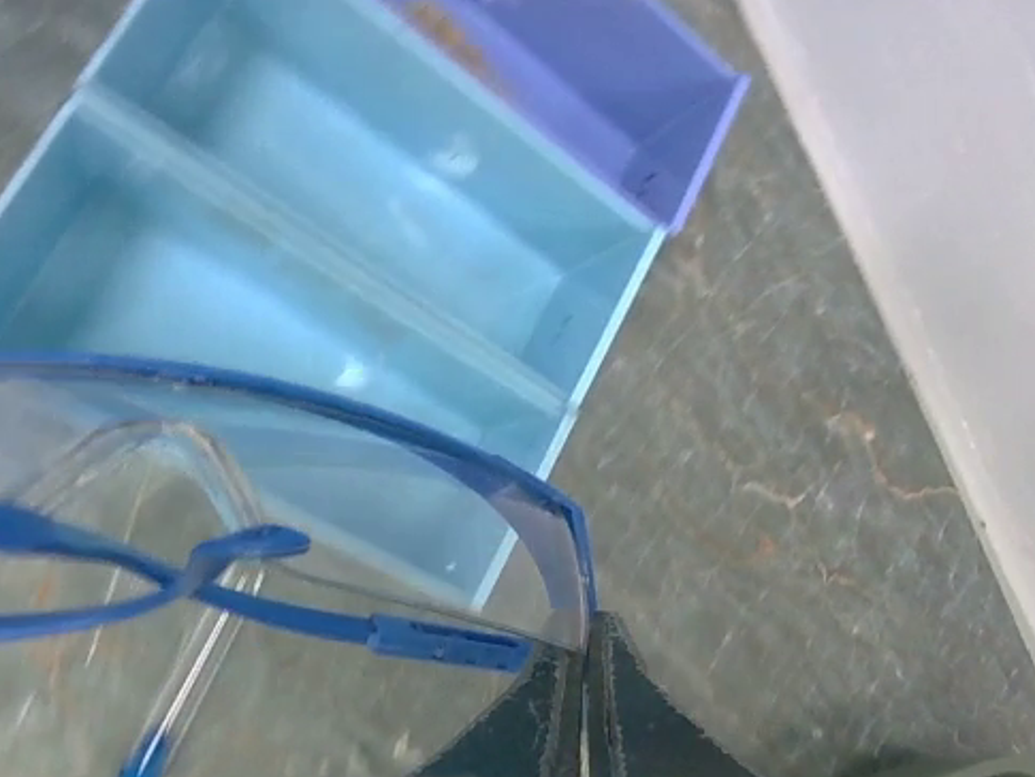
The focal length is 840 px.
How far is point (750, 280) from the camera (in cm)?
41.3
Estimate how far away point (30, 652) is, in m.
0.274
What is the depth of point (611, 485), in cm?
37.8
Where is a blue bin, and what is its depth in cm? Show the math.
Location: (395, 293)
Edge pixels: (44, 140), (640, 278)
Apparent size = √((640 - 44)² + (278 - 140)²) = 612 px
Physical size ≈ 17.8 cm
Distance from the camera = focal length · physical size / apparent size = 840 · 17.8 / 612 = 24.4 cm
